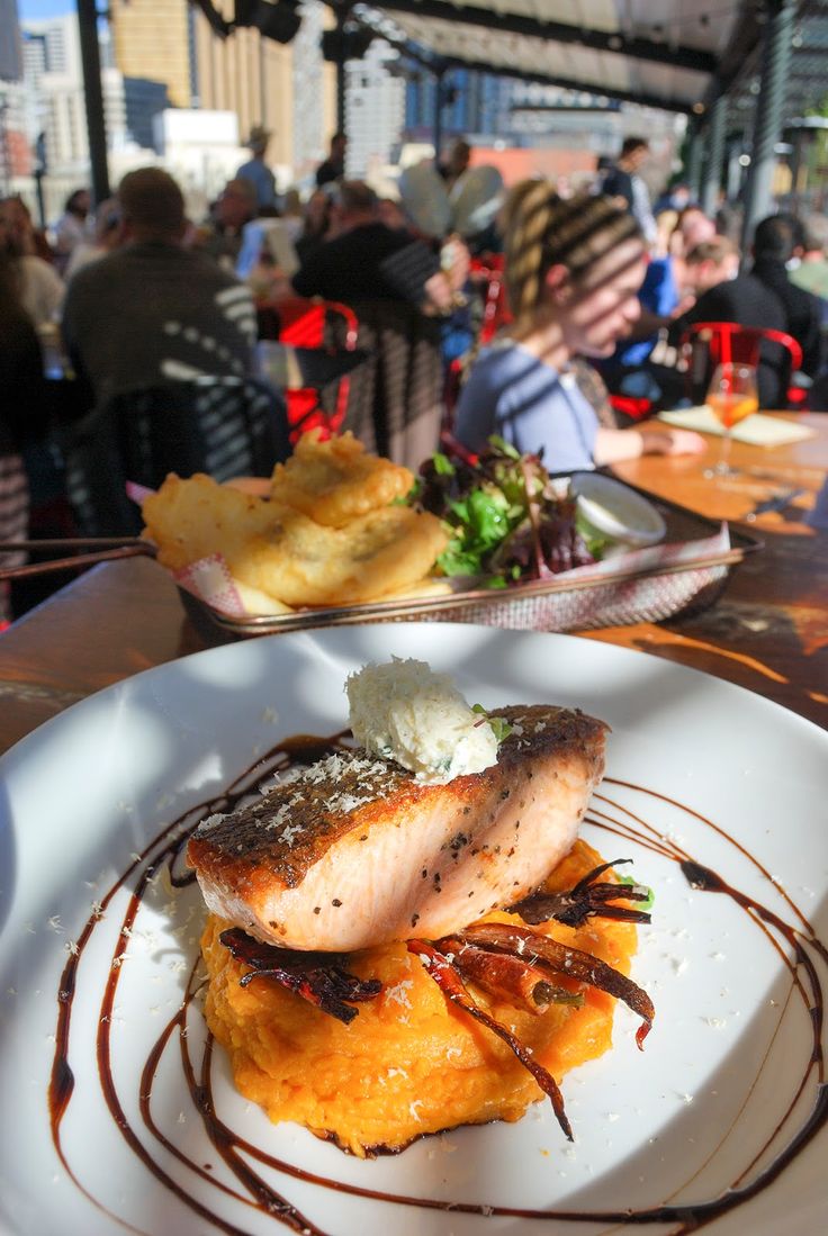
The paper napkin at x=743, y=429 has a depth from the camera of 107.1 cm.
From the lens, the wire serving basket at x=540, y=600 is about 59.0 cm away.
